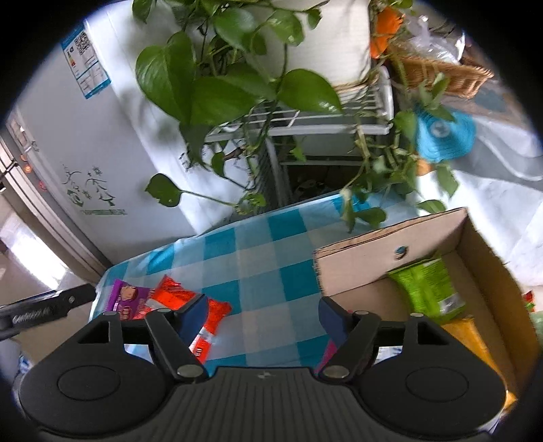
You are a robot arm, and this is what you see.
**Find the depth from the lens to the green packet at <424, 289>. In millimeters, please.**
222 millimeters.

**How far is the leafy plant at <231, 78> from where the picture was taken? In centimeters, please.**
20.5 centimeters.

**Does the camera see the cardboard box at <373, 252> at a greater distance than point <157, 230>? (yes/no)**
No.

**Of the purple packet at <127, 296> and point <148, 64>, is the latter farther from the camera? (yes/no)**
No.

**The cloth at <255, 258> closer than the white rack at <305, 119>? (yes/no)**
No.

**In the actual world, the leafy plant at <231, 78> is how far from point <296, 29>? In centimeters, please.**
7.8 centimeters.

